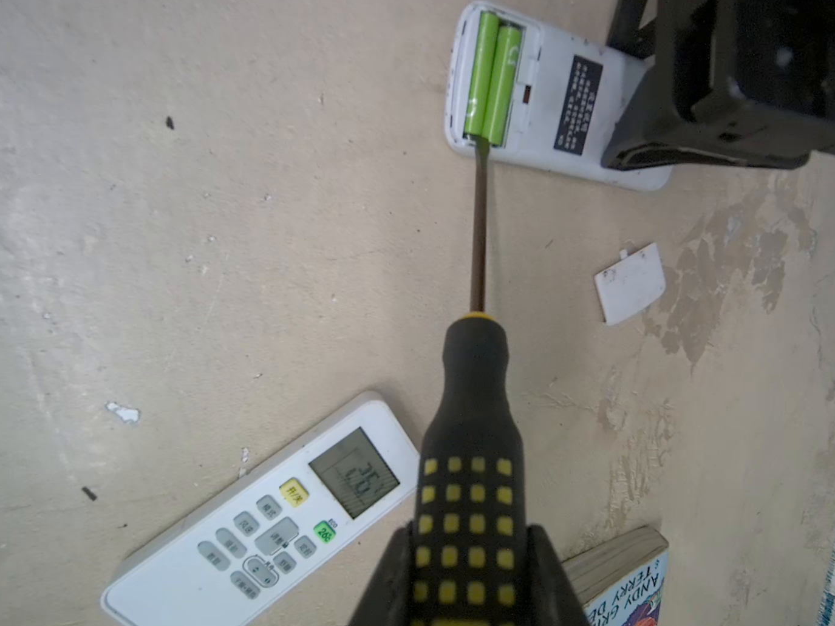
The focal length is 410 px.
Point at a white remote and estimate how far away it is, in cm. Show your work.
Position in the image: (236, 554)
Opposite edges: (229, 486), (301, 580)
Span in pixels = sqrt((301 - 229)^2 + (580 - 486)^2) = 118 px
True span: about 5.5 cm
Distance = focal length * true span / span in pixels = 410 * 5.5 / 118 = 19.1 cm
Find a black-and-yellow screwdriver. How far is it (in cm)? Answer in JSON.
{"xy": [467, 620], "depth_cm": 6.6}
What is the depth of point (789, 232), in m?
0.311
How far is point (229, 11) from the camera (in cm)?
14.6
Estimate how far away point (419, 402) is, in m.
0.214
